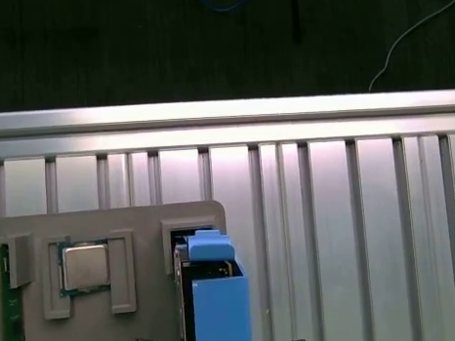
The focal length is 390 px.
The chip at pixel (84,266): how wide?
approx. 3 centimeters
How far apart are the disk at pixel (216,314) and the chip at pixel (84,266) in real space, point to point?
approx. 16 centimeters
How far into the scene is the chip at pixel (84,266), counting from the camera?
approx. 28 centimeters
